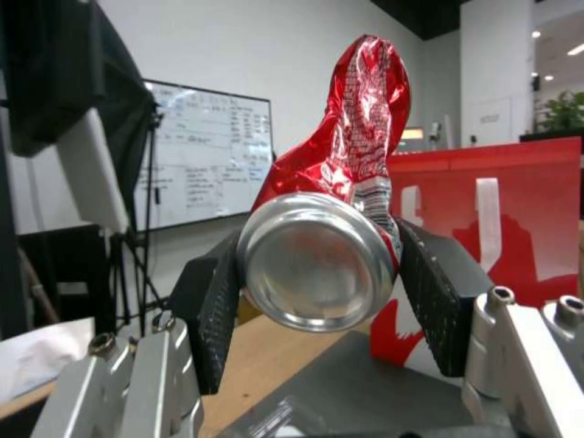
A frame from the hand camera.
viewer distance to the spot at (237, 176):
2.83 m
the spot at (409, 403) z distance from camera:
0.46 m
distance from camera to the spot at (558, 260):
0.39 m
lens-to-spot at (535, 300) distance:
0.40 m
